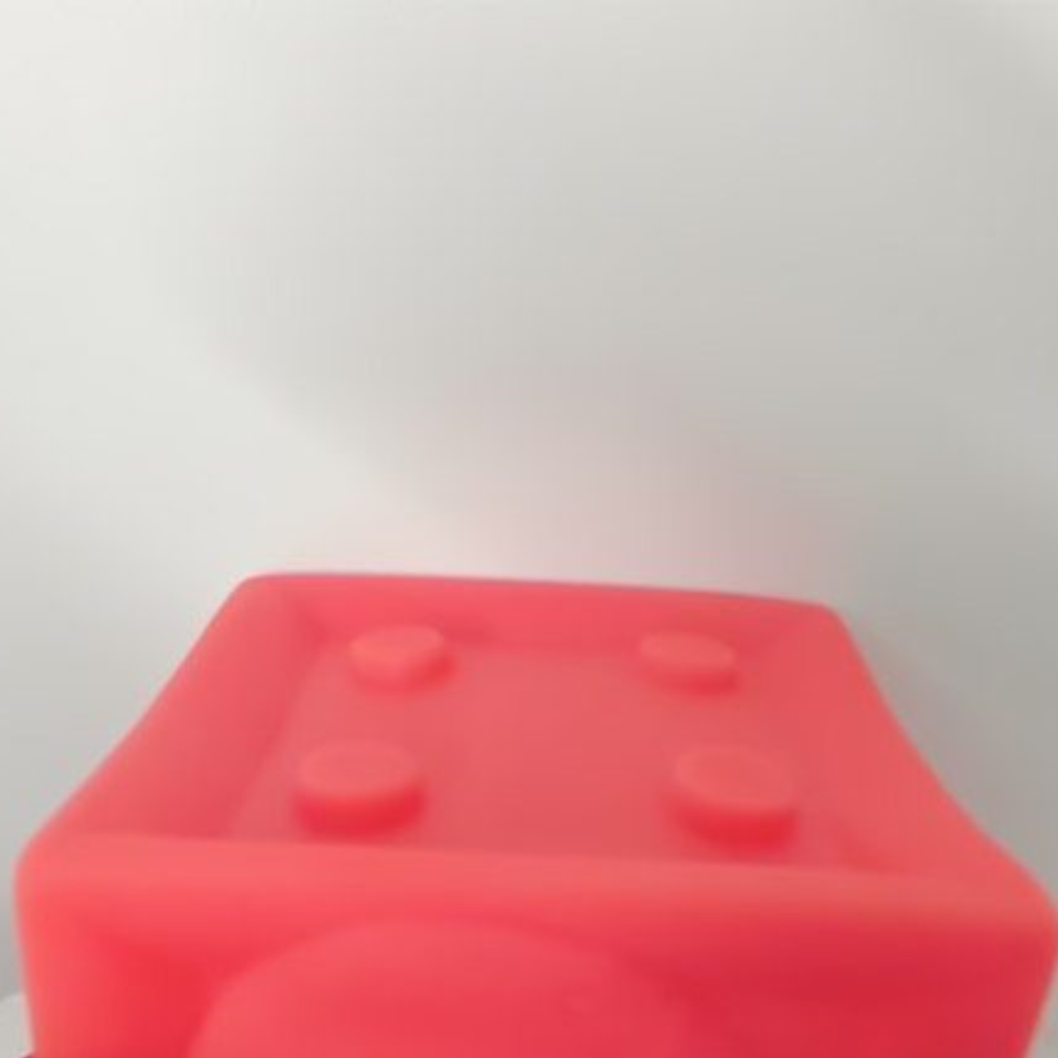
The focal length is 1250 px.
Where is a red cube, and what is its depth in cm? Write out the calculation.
Pixel: (464, 881)
Edges: (20, 880), (1029, 880)
Size in pixels = 1029 - 20 = 1009 px
True size: about 5.5 cm
Depth = focal length * true size / size in pixels = 1250 * 5.5 / 1009 = 6.8 cm
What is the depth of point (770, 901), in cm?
6.7
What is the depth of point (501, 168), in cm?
10.5
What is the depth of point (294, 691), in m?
0.09
